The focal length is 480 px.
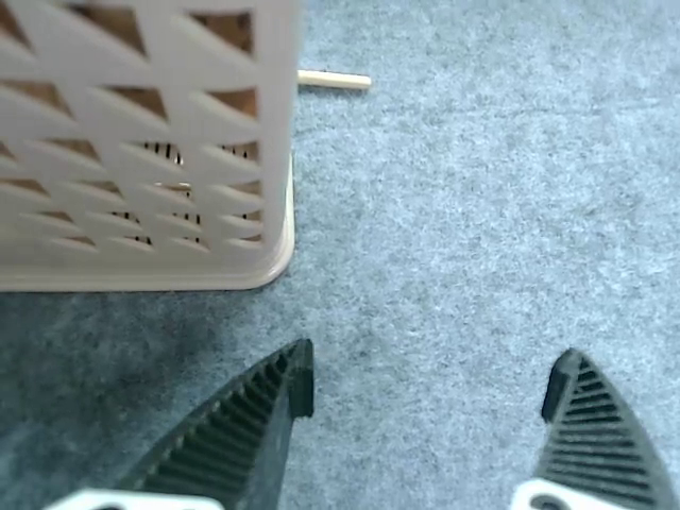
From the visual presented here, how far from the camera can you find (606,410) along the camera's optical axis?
100 millimetres

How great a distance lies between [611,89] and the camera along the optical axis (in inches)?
9.35

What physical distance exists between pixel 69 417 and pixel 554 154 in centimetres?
21.2

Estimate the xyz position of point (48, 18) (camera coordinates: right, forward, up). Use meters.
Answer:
(-0.041, 0.064, 0.032)

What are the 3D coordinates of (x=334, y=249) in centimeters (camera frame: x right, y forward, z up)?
(-0.7, 18.0, 0.2)

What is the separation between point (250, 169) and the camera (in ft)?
0.345

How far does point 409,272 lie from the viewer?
182mm

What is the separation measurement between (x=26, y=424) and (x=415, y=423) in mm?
121

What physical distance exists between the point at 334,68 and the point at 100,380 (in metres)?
0.155

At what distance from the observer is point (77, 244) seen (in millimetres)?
136

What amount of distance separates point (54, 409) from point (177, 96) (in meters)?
0.116

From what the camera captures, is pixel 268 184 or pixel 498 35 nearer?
pixel 268 184

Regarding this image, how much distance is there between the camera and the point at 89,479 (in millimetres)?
141

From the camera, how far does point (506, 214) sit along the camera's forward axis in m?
0.200

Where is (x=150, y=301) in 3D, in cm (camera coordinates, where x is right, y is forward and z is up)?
(-6.8, 16.2, -1.6)

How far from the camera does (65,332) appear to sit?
154 mm

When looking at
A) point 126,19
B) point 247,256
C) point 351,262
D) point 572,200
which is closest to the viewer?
point 126,19

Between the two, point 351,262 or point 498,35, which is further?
point 498,35

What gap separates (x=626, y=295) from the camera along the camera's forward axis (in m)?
0.195

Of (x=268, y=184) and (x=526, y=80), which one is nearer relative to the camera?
(x=268, y=184)

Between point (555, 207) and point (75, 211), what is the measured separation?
177mm

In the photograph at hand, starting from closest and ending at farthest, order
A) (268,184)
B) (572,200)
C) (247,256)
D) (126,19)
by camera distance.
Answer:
1. (126,19)
2. (268,184)
3. (247,256)
4. (572,200)

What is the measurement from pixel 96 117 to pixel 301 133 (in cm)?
11.9
